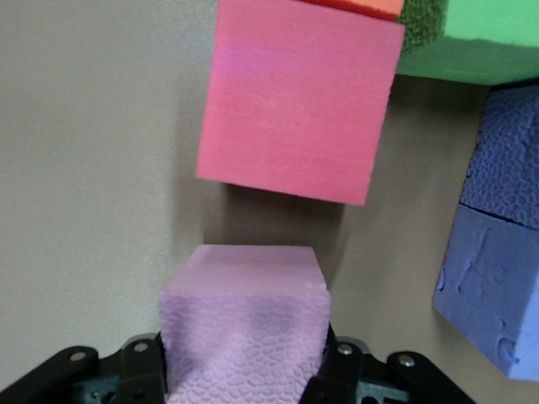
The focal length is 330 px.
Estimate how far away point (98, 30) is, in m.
0.149
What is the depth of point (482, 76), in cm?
14.6
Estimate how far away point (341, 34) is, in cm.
10.2
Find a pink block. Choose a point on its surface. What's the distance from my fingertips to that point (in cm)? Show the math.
Where the fingertips would meet: at (251, 329), depth ≈ 16.4 cm
Pink block: at (304, 71), depth ≈ 10.4 cm
Ahead = object depth − fingertip depth = 10.4 − 16.4 = -6.0 cm
Right of the fingertips ≈ 2.1 cm
Down from the fingertips ≈ -10.5 cm
Distance = √(ahead² + right² + down²) = √((-6.0)² + 2.1² + (-10.5)²) = 12.3 cm
